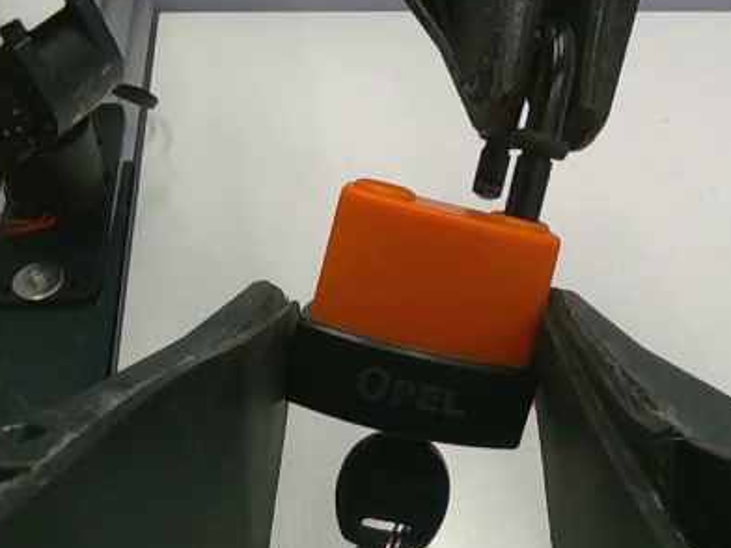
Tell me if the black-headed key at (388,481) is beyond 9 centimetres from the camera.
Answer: Yep
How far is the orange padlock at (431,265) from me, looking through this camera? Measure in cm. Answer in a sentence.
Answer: From the viewpoint of this photo, the orange padlock at (431,265) is 13.1 centimetres away.
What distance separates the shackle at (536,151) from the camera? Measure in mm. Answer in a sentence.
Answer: The estimated depth of the shackle at (536,151) from the camera is 138 millimetres.
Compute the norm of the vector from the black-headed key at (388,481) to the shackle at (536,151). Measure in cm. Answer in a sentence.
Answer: The shackle at (536,151) lies at a distance from the black-headed key at (388,481) of about 6.9 centimetres.
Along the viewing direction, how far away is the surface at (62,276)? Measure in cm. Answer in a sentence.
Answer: The camera is separated from the surface at (62,276) by 48.6 centimetres.
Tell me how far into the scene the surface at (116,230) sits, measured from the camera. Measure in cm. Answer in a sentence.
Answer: The distance between the lens and the surface at (116,230) is 51.7 centimetres.
